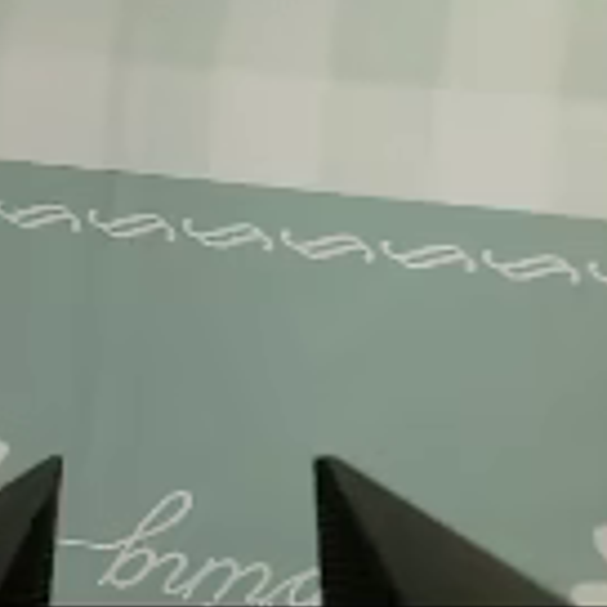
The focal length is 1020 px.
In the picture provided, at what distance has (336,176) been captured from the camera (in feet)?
1.201

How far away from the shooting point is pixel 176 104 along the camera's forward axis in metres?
0.366

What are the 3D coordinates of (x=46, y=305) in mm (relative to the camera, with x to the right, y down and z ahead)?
(-93, 1, 364)

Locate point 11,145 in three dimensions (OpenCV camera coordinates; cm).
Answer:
(-10.7, -5.8, 36.6)

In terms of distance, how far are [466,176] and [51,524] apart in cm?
23.1

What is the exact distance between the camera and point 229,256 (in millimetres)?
365

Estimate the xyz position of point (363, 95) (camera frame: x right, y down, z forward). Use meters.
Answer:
(0.021, -0.074, 0.367)

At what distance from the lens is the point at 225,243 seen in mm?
365

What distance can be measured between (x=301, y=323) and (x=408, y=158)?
2.73 inches

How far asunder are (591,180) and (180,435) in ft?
0.551

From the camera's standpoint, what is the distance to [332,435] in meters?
0.364

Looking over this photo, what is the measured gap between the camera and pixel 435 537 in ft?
0.521

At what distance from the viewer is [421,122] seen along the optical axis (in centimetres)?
36.7

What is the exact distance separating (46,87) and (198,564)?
0.596 feet

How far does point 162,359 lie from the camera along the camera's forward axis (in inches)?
14.33

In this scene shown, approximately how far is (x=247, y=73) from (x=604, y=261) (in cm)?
14.0

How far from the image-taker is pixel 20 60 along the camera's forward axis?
366 mm

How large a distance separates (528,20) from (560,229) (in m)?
0.075
